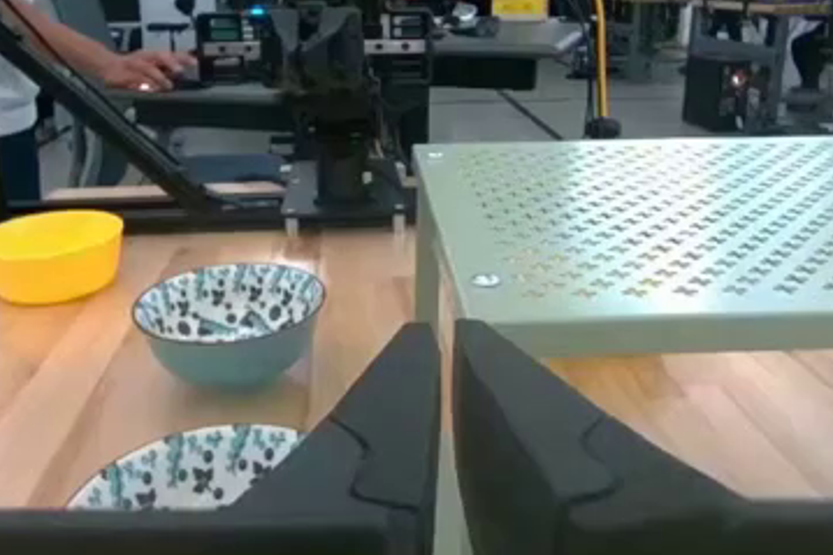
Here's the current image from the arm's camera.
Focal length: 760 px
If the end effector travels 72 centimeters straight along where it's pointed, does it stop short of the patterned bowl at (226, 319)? No
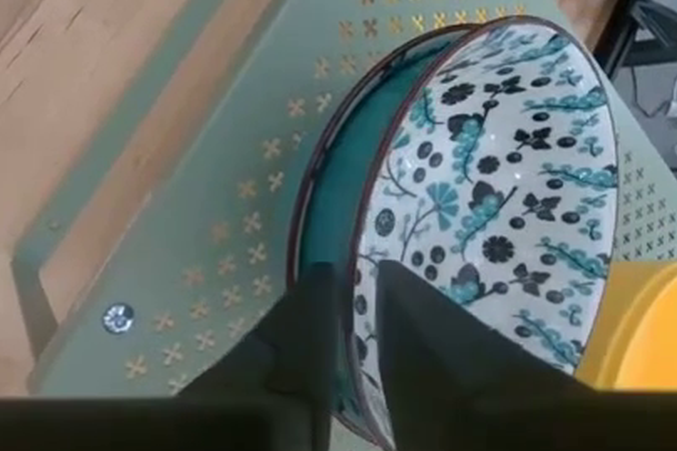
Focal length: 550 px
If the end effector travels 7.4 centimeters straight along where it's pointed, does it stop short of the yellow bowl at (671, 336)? Yes
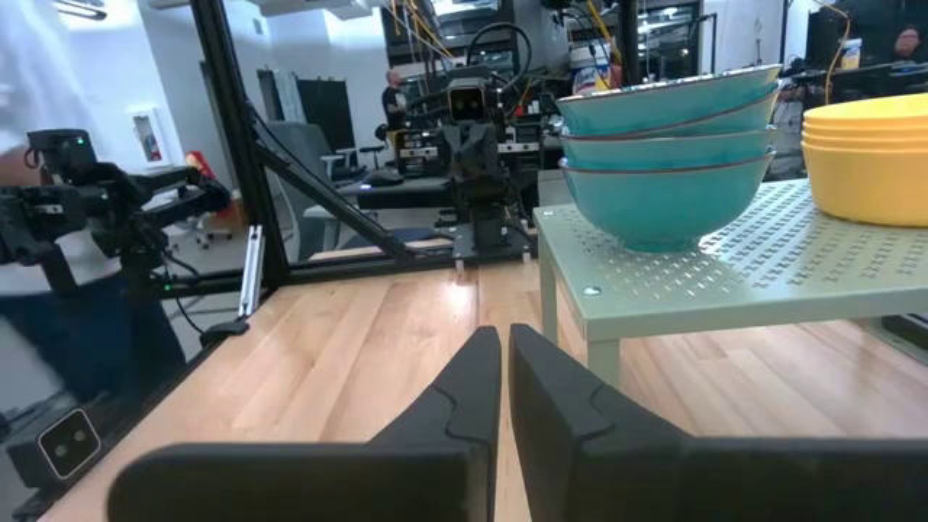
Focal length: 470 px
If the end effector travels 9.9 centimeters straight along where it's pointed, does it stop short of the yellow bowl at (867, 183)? Yes
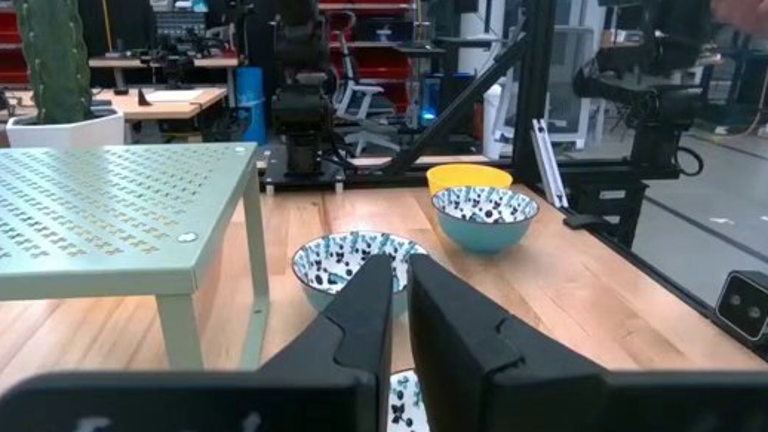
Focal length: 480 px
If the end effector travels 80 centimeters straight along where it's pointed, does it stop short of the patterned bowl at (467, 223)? No
